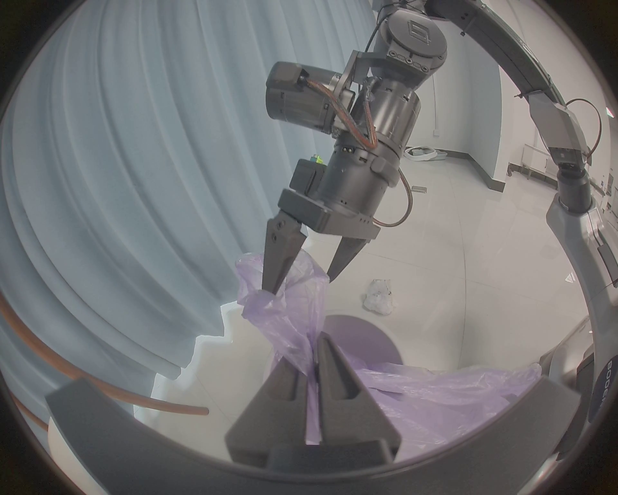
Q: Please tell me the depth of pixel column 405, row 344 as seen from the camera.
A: About 16.0 inches
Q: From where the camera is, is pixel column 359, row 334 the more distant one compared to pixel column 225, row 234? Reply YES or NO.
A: NO
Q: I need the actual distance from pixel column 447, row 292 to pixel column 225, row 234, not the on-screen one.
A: About 32.1 inches
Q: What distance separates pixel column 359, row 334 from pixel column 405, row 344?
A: About 9.6 inches
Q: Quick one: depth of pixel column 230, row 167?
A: About 18.5 inches
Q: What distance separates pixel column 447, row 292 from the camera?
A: About 18.9 inches
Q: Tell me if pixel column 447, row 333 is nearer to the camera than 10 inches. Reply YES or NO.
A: NO
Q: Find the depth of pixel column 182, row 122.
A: About 13.8 inches
